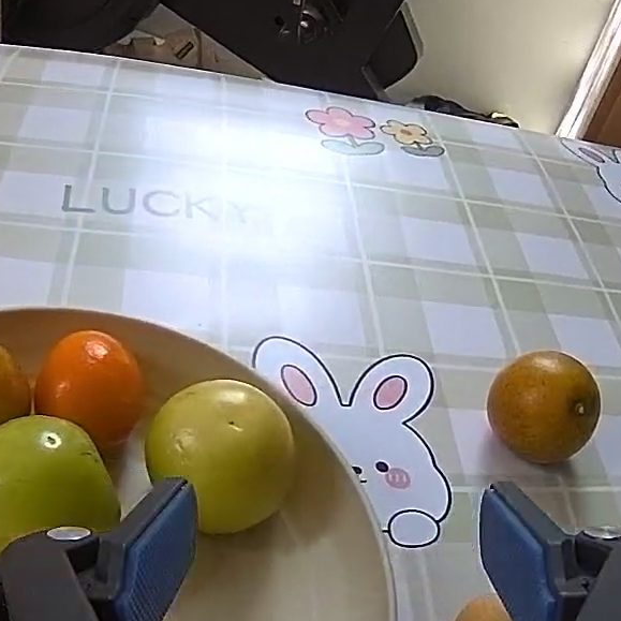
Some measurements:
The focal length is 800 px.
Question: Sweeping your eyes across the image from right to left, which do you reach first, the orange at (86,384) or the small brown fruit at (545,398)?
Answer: the small brown fruit

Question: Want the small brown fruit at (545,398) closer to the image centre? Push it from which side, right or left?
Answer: right

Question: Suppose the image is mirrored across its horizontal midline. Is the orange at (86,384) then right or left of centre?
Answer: left

